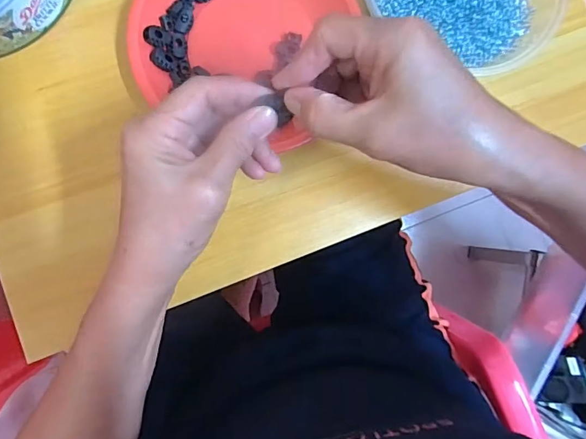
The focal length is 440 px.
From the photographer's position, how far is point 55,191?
35.8cm

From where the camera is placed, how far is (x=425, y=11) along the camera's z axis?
37.4 cm

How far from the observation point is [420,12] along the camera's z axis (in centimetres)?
37.5

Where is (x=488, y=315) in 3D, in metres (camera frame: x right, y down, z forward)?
(0.416, 0.198, 0.983)

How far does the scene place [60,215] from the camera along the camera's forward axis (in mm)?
360

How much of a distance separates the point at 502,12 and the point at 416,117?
257mm

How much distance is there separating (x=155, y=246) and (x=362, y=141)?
4.80 inches

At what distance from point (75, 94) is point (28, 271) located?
0.154 meters

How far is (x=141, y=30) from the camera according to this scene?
343mm

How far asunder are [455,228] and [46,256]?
0.860 meters

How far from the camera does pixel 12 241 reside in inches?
13.80

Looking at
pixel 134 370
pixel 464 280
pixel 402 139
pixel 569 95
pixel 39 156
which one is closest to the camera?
pixel 402 139

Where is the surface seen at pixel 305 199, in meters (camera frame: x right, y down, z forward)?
(0.010, -0.020, 0.387)

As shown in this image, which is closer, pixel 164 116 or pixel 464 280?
pixel 164 116

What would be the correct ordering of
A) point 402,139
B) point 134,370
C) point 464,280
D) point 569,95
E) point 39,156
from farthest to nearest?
point 464,280 > point 569,95 > point 39,156 > point 134,370 > point 402,139

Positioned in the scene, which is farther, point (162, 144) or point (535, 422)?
point (535, 422)

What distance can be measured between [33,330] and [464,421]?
1.076 feet

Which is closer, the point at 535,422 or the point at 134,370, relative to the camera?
the point at 134,370

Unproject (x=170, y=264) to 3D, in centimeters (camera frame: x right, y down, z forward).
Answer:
(-6.7, 2.3, 23.7)

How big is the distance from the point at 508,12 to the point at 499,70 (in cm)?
6.9

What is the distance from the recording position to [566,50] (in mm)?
431

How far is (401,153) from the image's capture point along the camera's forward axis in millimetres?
216

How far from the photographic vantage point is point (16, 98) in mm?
346
